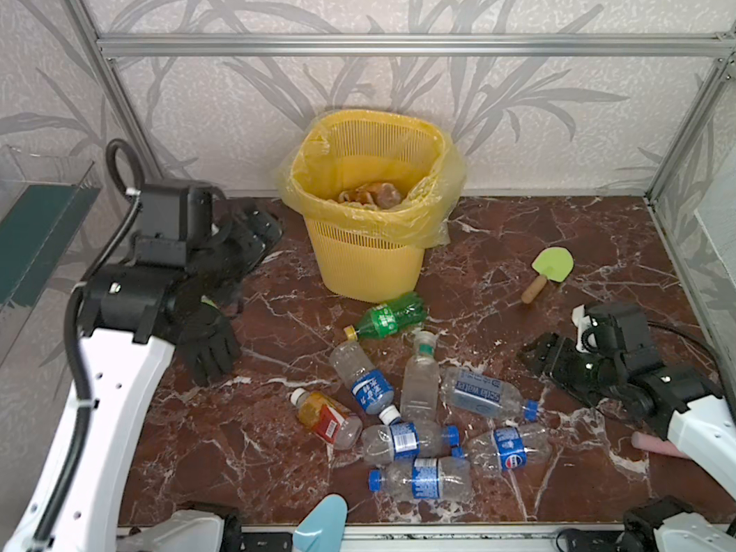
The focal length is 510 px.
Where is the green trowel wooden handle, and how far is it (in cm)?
(556, 263), 110.7 cm
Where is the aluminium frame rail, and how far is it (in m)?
(111, 46), 0.961 m
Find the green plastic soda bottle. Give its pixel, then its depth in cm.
(409, 310), 97.6 cm
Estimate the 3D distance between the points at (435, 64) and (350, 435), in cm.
71.7
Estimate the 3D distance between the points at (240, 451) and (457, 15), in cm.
86.2
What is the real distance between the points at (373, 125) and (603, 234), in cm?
58.8
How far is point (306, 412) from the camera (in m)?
0.850
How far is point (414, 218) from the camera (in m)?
0.817
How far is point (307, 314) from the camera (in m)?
1.029
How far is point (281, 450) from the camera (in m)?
0.856
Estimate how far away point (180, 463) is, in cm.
84.9
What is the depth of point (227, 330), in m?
1.000
